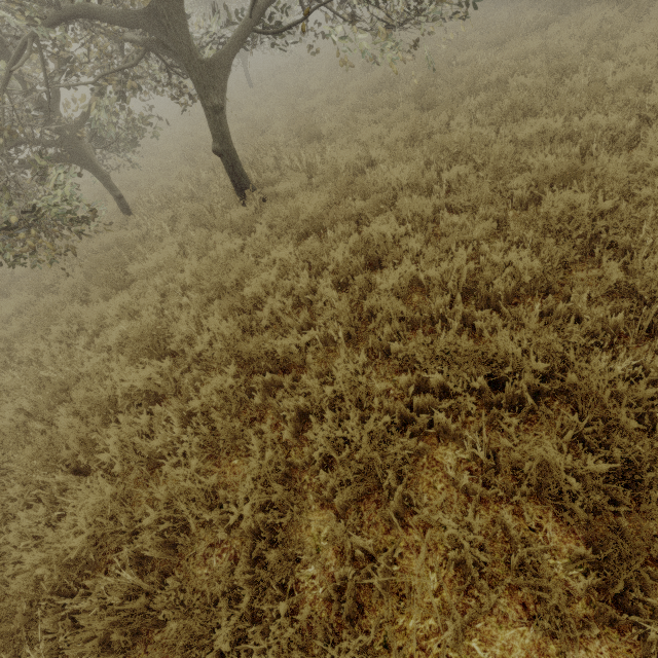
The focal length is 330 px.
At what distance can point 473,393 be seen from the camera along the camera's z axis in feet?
10.5

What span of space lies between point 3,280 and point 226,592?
399 inches

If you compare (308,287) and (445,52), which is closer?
(308,287)

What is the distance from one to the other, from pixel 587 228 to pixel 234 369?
4370mm

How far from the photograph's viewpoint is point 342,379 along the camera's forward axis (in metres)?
3.10

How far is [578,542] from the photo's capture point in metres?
2.26

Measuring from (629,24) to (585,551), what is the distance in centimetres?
1128

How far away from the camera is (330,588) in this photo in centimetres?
236

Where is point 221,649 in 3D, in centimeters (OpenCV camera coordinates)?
(-72, 215, 221)

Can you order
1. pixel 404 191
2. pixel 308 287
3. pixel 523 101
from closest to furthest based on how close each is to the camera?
pixel 308 287
pixel 404 191
pixel 523 101

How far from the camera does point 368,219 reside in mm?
5477

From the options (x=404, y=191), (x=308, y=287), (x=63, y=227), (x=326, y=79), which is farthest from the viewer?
(x=326, y=79)

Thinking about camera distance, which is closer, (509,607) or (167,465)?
(509,607)

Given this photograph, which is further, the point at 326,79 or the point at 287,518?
the point at 326,79

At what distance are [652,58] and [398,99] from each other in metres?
5.20

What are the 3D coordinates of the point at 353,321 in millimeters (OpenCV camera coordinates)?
(300, -96, 4086)

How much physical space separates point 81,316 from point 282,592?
592 centimetres

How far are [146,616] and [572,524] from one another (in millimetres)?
3140

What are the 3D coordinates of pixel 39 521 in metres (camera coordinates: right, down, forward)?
(-3.03, 2.02, 3.44)

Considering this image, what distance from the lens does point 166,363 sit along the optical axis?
412cm

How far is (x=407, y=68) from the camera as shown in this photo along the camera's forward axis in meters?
11.8

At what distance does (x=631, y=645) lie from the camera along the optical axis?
1.89 m

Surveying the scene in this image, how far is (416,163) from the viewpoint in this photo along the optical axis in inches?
241
